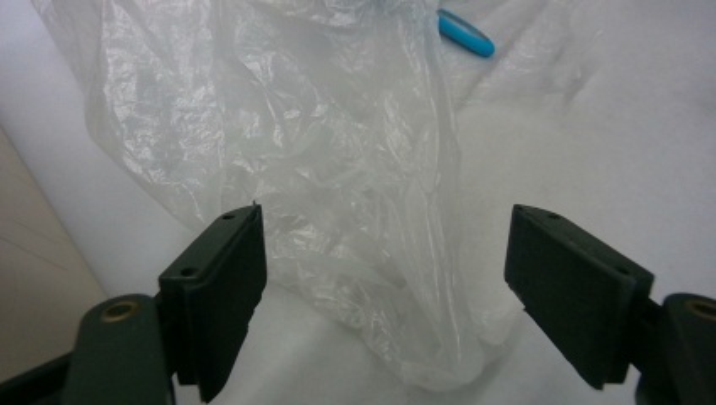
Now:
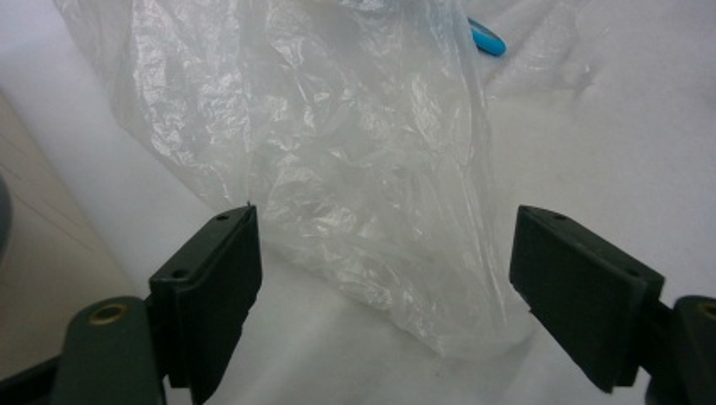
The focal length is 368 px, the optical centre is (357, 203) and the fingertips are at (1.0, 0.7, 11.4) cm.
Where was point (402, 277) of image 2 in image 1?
[373, 296]
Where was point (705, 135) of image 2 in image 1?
[697, 144]
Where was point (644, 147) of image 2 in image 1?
[633, 157]
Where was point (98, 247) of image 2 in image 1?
[76, 261]
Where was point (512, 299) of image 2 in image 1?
[470, 333]
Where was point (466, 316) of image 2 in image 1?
[431, 342]
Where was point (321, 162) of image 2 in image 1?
[290, 183]
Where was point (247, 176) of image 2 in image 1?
[220, 193]
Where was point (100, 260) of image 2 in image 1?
[76, 277]
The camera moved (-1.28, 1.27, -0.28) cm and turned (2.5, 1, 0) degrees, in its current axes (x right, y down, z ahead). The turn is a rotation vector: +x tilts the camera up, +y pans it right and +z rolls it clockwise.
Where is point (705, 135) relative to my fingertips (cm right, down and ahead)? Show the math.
Same point in image 1: (697, 144)
Lens distortion: small
With the camera's turn undone = (697, 144) rotated by (-2.5, -1, 0) degrees = (683, 161)
Parallax in y = 161 − 135 = 26 px
Pixels from centre = 161 − 203 = -42 px
Depth = (focal length × move down − pixels from centre × move ahead) / parallax = (368 × 1.27 − (-42) × (-0.28)) / 26 = (467.36 − 11.76) / 26 = 455.6 / 26 = 17.5 cm
Right of the camera ≈ 16.7 cm
Down from the camera ≈ -3.2 cm
From the fingertips = (right, down, depth) − fingertips = (16.7, -3.2, 17.5) − (1.0, 0.7, 11.4) = (15.7, -3.9, 6.1) cm
Between the fingers? no
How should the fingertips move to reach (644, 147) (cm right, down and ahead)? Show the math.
Same point in image 1: (633, 157)
Lens distortion: small
With the camera's turn undone = (633, 157) rotated by (-2.5, -1, 0) degrees = (622, 174)
Parallax in y = 174 − 147 = 27 px
Pixels from centre = 174 − 203 = -29 px
Depth = (focal length × move down − pixels from centre × move ahead) / parallax = (368 × 1.27 − (-29) × (-0.28)) / 27 = (467.36 − 8.12) / 27 = 459.24 / 27 = 17.0 cm
Right of the camera = (x − centre x) × depth / focal length = (644 − 357) × 17.0 / 368 = 13.3 cm
Down from the camera = (y − centre y) × depth / focal length = (147 − 203) × 17.0 / 368 = -2.6 cm
From the fingertips = (right, down, depth) − fingertips = (13.3, -2.6, 17.0) − (1.0, 0.7, 11.4) = (12.3, -3.3, 5.6) cm
Between the fingers? no
